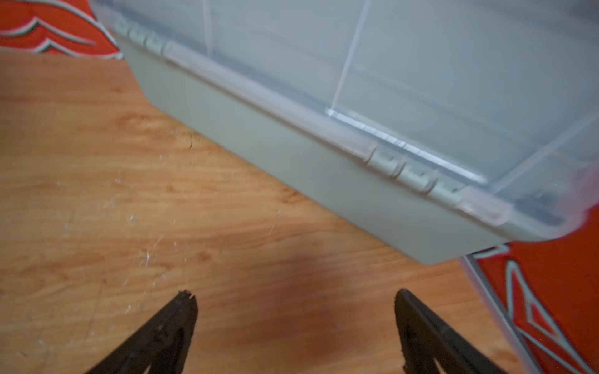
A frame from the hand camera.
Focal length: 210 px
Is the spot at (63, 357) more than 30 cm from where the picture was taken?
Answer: no
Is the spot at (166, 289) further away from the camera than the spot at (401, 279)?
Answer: no
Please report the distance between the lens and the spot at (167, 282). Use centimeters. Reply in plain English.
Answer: Maybe 17.5 cm.
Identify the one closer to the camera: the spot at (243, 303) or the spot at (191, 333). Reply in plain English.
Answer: The nearer one is the spot at (191, 333).
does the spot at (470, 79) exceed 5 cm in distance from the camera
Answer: yes
